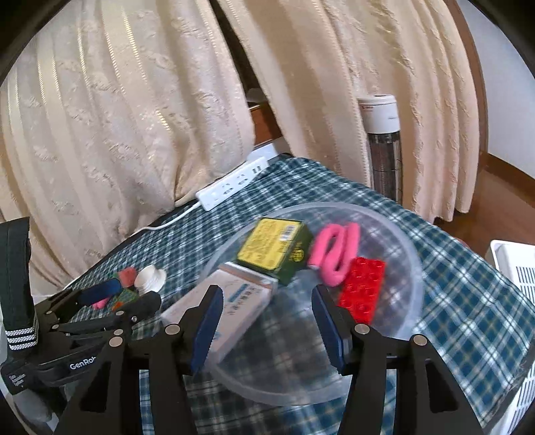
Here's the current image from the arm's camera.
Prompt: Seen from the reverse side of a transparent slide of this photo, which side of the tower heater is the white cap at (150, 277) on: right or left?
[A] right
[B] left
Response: [A]

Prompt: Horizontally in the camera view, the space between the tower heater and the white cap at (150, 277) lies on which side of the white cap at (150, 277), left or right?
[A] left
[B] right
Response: [B]

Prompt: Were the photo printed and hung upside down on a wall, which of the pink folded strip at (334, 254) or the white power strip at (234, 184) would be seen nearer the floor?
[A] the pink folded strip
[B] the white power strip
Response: [B]

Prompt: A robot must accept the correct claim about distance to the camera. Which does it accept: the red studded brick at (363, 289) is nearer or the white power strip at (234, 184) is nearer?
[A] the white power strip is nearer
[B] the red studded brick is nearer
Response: [B]

